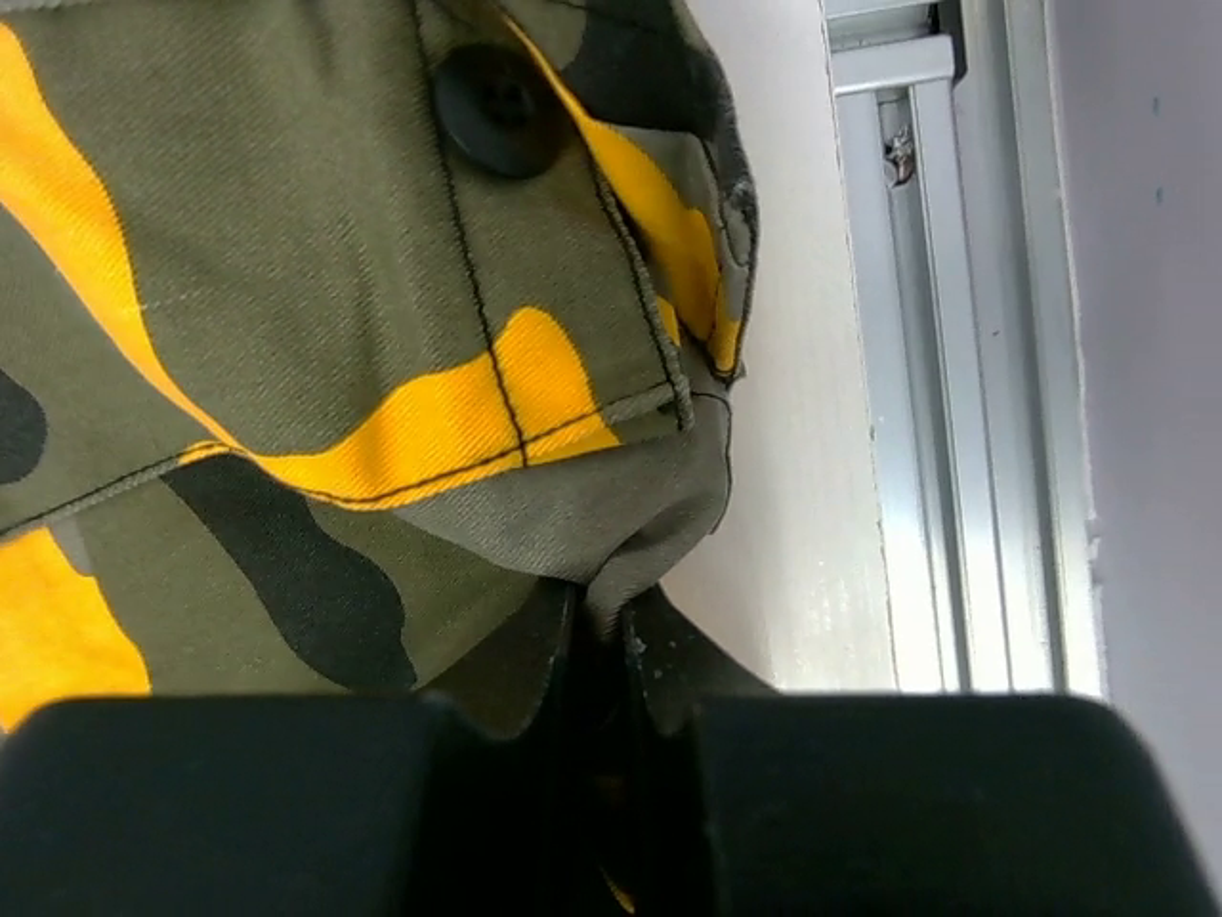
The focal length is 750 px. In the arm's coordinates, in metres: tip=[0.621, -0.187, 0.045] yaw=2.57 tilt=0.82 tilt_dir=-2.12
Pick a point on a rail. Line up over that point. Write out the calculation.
Rail: pixel (936, 383)
Going straight down, the gripper lands at: (597, 564)
Offset right in the image ≈ 0.083 m
Offset up in the image ≈ 0.038 m
Image right, in the arm's axes = (cos(yaw), sin(yaw)) = (cos(2.57), sin(2.57)) = (-0.841, 0.541)
Image up, in the arm's axes = (-sin(yaw), cos(yaw)) = (-0.541, -0.841)
Move = offset right × image right + offset up × image up = 0.083 × (-0.841, 0.541) + 0.038 × (-0.541, -0.841) = (-0.090, 0.013) m
New position = tip + move = (0.621, -0.187) + (-0.090, 0.013) = (0.531, -0.174) m
Distance to move = √((-0.090)² + 0.013²) = 0.091 m
Already lined up (within 0.02 m)? 0.091 ≥ 0.02, so no
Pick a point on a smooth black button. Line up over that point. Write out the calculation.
Smooth black button: pixel (493, 86)
Going straight down, the gripper lands at: (597, 564)
Offset right in the image ≈ -0.010 m
Offset up in the image ≈ 0.069 m
Image right, in the arm's axes = (cos(yaw), sin(yaw)) = (cos(2.57), sin(2.57)) = (-0.841, 0.541)
Image up, in the arm's axes = (-sin(yaw), cos(yaw)) = (-0.541, -0.841)
Move = offset right × image right + offset up × image up = -0.010 × (-0.841, 0.541) + 0.069 × (-0.541, -0.841) = (-0.029, -0.063) m
New position = tip + move = (0.621, -0.187) + (-0.029, -0.063) = (0.592, -0.250) m
Distance to move = √((-0.029)² + (-0.063)²) = 0.069 m
Already lined up (within 0.02 m)? 0.069 ≥ 0.02, so no
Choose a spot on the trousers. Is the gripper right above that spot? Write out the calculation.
Trousers: pixel (289, 287)
Going straight down, the gripper lands at: (597, 564)
Offset right in the image ≈ -0.036 m
Offset up in the image ≈ 0.045 m
Image right, in the arm's axes = (cos(yaw), sin(yaw)) = (cos(2.57), sin(2.57)) = (-0.841, 0.541)
Image up, in the arm's axes = (-sin(yaw), cos(yaw)) = (-0.541, -0.841)
Move = offset right × image right + offset up × image up = -0.036 × (-0.841, 0.541) + 0.045 × (-0.541, -0.841) = (0.006, -0.057) m
New position = tip + move = (0.621, -0.187) + (0.006, -0.057) = (0.627, -0.244) m
Distance to move = √(0.006² + (-0.057)²) = 0.057 m
Lined up (within 0.02 m)? 0.057 ≥ 0.02, so no
